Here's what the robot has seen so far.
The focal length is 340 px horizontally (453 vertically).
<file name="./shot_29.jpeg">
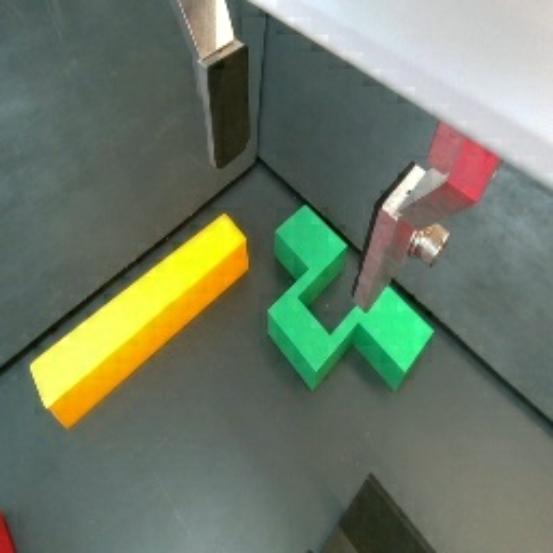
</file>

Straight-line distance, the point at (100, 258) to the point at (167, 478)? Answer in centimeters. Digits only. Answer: 17.9
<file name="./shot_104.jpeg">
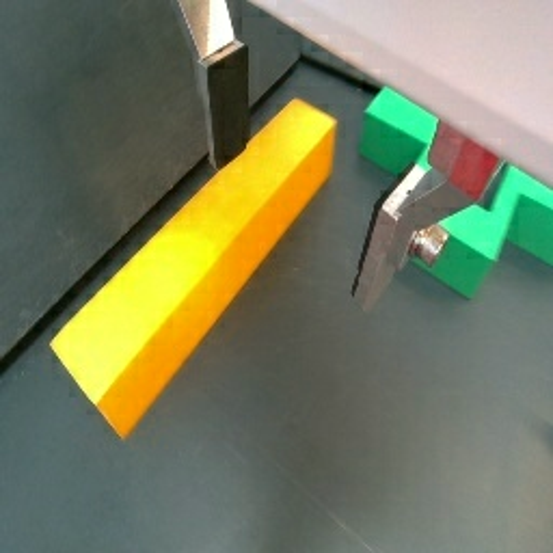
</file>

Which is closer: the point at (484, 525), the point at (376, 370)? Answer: point at (484, 525)
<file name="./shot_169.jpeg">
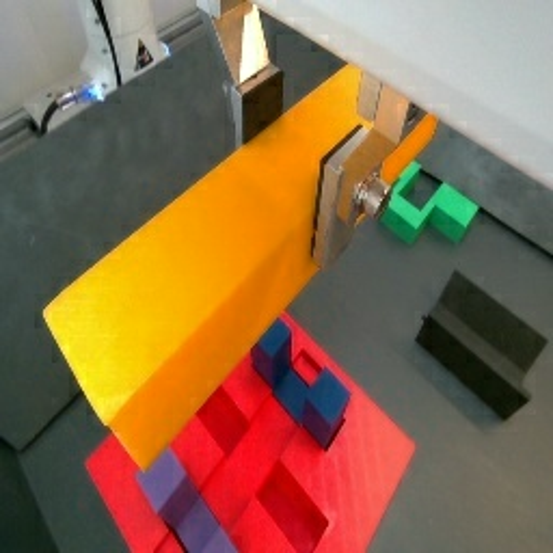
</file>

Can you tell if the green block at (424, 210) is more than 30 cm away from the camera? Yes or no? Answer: yes
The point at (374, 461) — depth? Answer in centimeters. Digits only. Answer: 32.5
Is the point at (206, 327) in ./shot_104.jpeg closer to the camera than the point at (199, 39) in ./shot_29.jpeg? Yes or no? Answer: no
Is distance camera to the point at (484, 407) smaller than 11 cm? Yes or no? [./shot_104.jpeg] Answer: no
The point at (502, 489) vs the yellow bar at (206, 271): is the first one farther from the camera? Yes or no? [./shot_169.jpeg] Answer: yes
